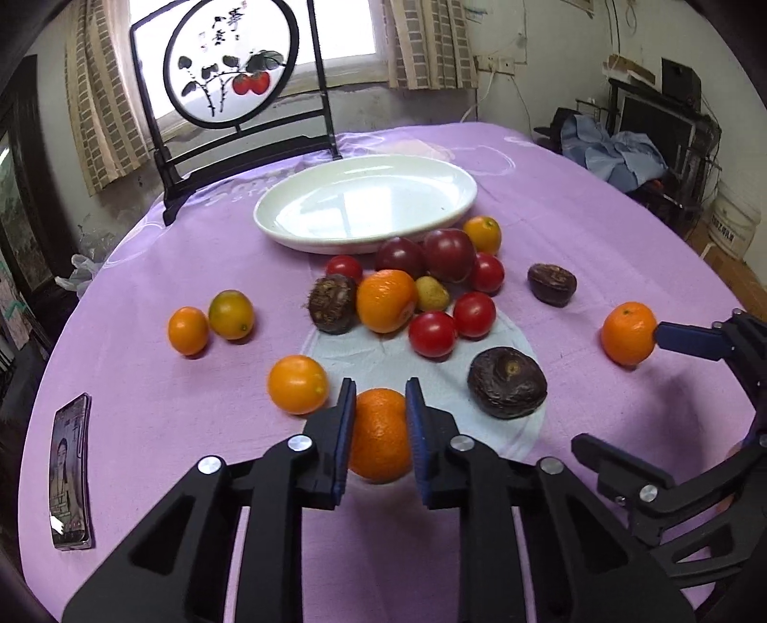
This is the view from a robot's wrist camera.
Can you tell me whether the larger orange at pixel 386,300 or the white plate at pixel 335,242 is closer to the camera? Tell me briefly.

The larger orange is closest.

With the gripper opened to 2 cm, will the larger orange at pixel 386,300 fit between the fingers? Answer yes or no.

no

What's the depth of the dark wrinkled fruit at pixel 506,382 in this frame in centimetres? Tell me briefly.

Somewhere near 14.6 cm.

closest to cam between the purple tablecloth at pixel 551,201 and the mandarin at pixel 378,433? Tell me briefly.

Pretty sure it's the mandarin.

